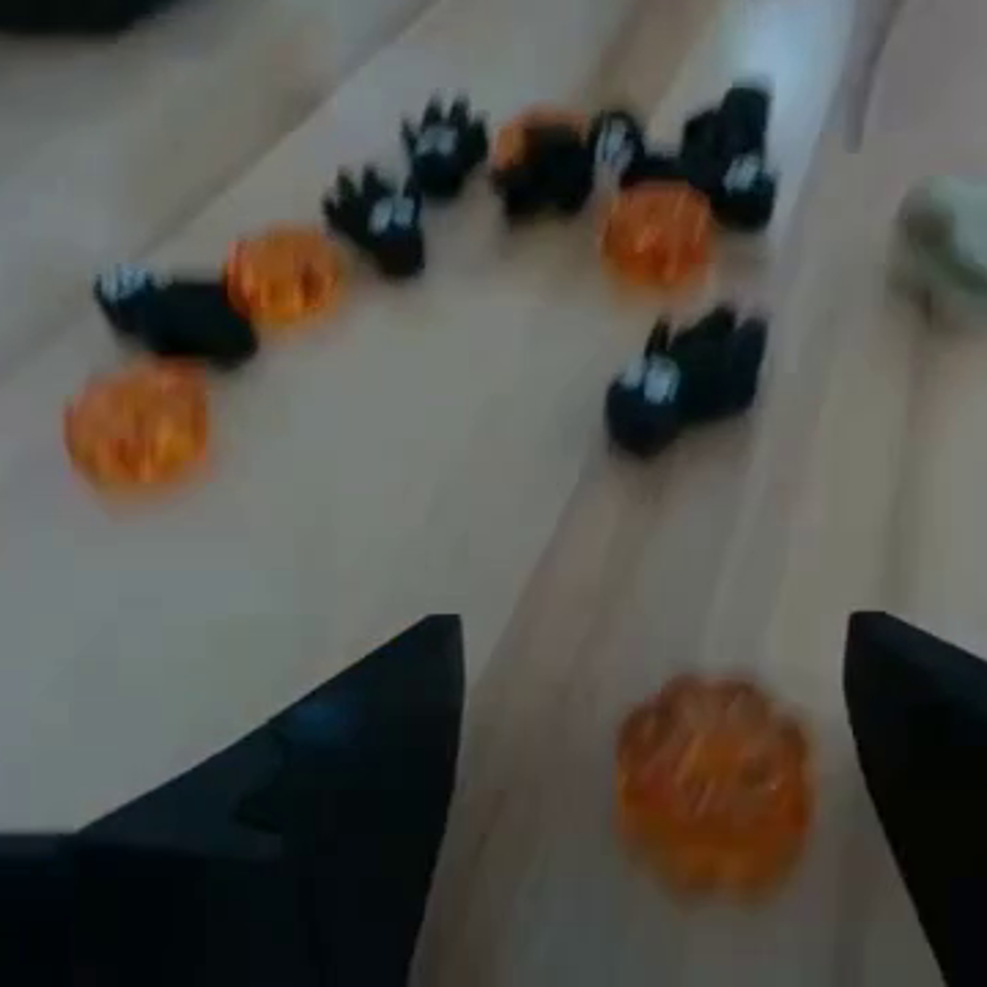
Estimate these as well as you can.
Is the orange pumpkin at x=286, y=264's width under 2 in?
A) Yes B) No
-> A
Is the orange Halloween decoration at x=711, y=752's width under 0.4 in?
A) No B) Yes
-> A
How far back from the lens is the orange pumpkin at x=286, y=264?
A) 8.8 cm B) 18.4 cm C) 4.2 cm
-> B
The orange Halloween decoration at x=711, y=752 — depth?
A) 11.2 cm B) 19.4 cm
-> A
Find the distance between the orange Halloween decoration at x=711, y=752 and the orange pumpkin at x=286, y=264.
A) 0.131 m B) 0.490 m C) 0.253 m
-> A
